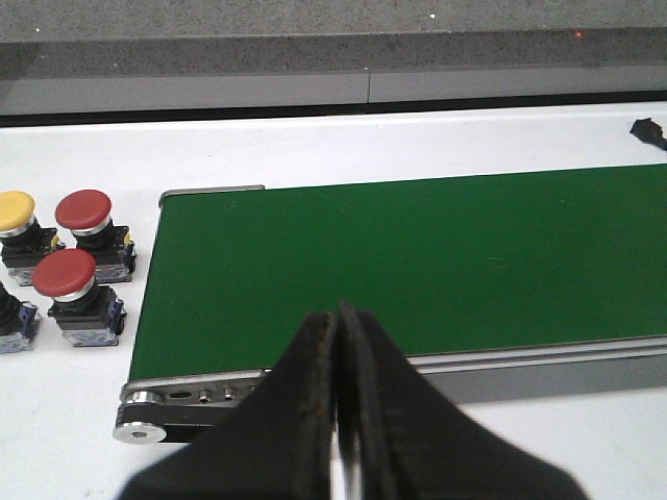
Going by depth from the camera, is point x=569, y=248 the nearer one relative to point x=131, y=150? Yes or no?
yes

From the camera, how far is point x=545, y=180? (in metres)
around 0.398 m

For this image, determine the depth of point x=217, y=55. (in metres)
around 0.511 m

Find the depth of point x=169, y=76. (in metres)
around 0.529 m

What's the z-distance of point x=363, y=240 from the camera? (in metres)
around 0.358 m

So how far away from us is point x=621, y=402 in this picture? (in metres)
around 0.346 m

